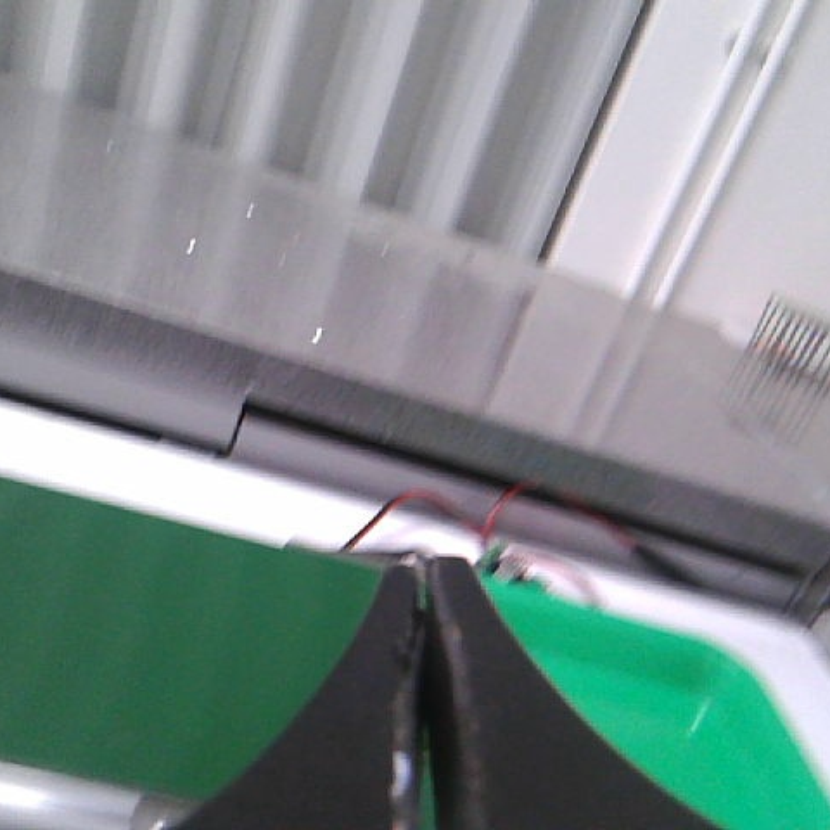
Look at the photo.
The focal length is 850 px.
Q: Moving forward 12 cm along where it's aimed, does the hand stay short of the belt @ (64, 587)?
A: yes
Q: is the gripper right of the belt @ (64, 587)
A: yes
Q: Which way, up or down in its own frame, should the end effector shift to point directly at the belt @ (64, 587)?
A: down
